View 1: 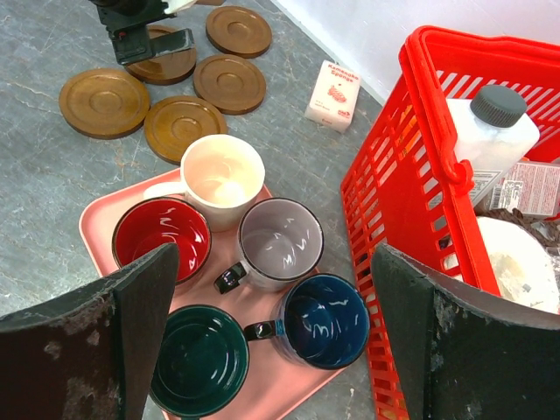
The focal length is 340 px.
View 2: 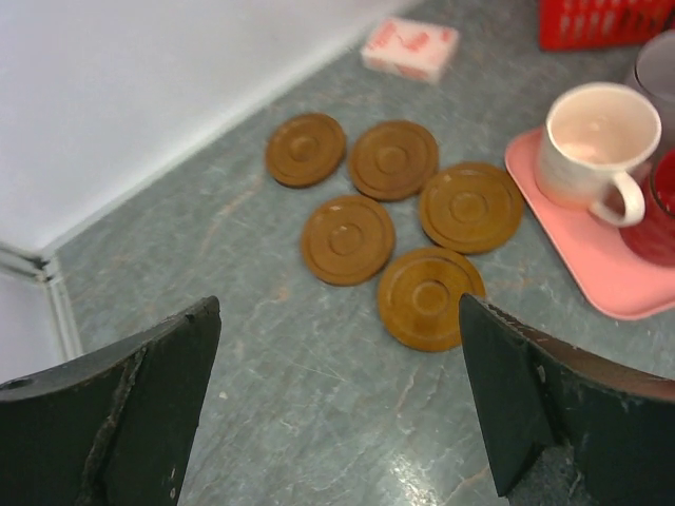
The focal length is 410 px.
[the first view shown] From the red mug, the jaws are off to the right as seen in the photo.
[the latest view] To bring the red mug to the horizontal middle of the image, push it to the left.
